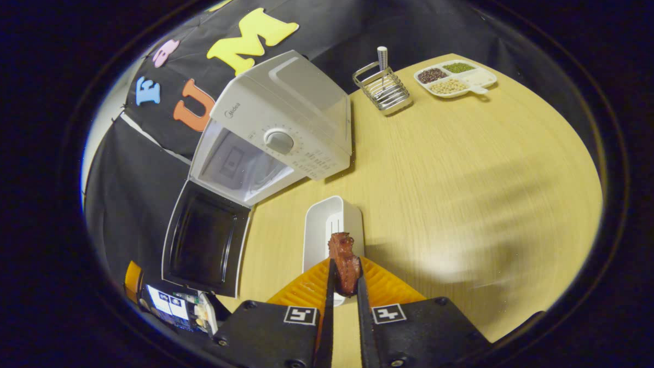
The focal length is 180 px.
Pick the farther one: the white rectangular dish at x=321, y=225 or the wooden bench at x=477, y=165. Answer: white rectangular dish
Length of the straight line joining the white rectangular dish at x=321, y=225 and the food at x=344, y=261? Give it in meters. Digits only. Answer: 0.141
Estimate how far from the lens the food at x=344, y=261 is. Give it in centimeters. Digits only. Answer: 12.2
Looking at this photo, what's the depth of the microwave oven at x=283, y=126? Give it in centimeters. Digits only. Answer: 22.1
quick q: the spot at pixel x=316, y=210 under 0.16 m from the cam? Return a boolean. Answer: False
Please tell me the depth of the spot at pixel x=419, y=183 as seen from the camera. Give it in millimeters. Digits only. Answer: 228
